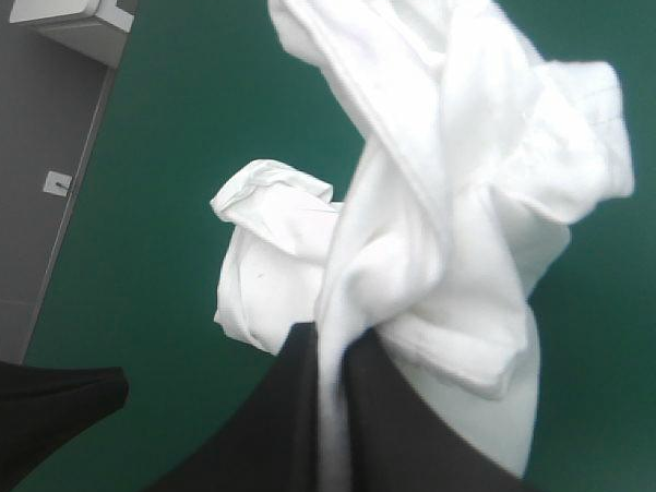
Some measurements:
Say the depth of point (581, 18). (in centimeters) 35.4 cm
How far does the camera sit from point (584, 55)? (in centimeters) 34.7 cm
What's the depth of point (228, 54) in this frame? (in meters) 0.586 m
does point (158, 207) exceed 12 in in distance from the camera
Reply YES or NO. YES
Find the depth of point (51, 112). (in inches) 76.1 in
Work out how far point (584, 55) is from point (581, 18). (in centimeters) 2.8 cm
